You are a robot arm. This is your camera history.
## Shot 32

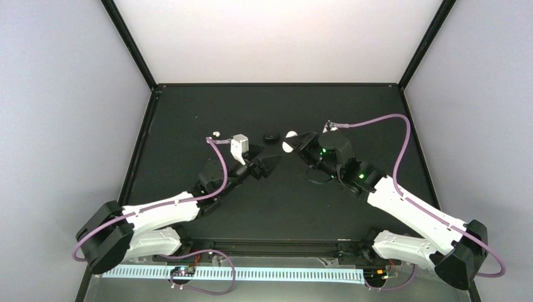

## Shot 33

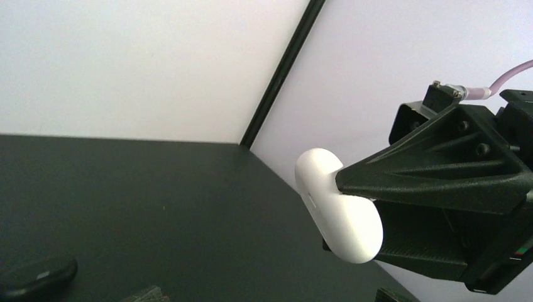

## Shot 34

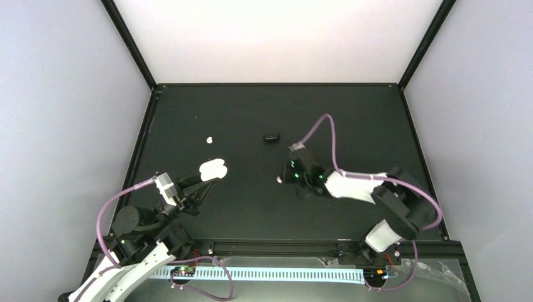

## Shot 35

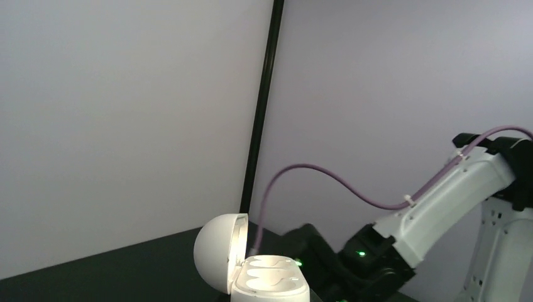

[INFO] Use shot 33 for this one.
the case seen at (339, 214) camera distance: 12.2 centimetres
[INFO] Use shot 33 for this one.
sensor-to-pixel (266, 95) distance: 85.4 centimetres
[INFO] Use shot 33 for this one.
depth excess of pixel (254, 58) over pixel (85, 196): 33.1 centimetres
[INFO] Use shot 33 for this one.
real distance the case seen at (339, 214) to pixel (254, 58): 68.0 centimetres
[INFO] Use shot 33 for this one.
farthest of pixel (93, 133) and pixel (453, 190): pixel (93, 133)
